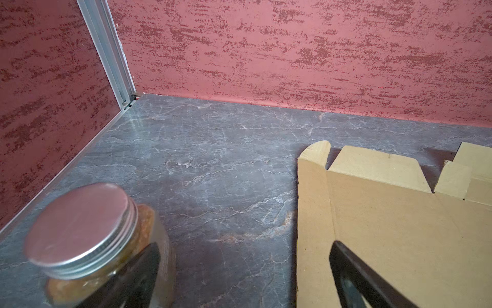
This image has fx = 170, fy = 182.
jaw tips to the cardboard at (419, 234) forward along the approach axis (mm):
90
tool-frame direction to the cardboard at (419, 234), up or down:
down
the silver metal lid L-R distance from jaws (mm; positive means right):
-82
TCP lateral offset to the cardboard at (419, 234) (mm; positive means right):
227
